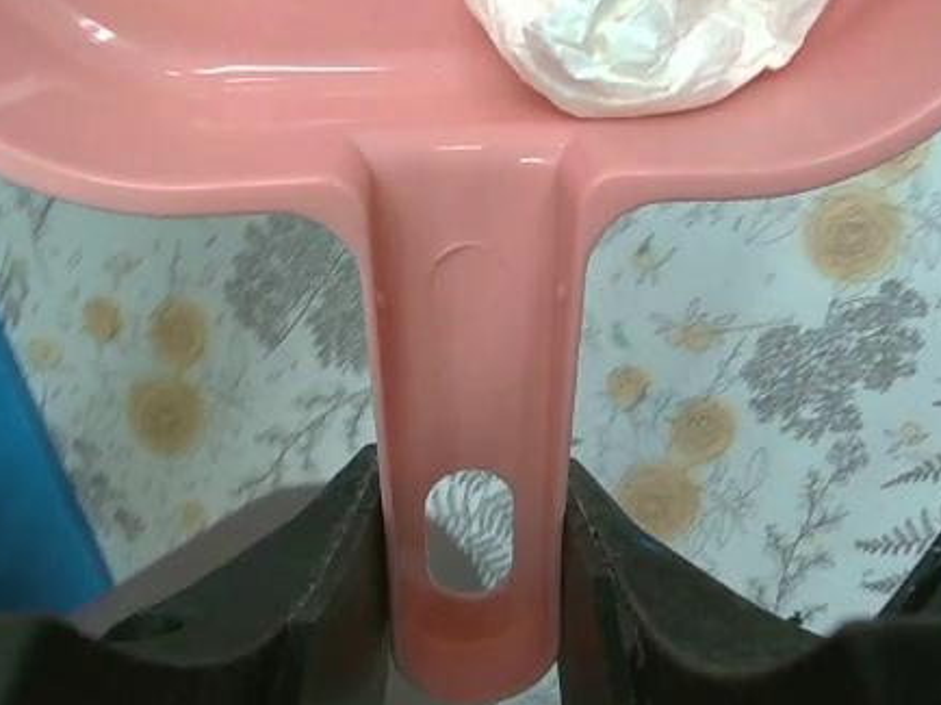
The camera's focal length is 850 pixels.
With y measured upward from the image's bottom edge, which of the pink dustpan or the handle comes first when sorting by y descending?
The pink dustpan

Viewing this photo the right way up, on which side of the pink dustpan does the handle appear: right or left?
Right

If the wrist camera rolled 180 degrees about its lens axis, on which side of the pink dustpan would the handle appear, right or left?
Left

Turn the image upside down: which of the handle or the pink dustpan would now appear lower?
The pink dustpan

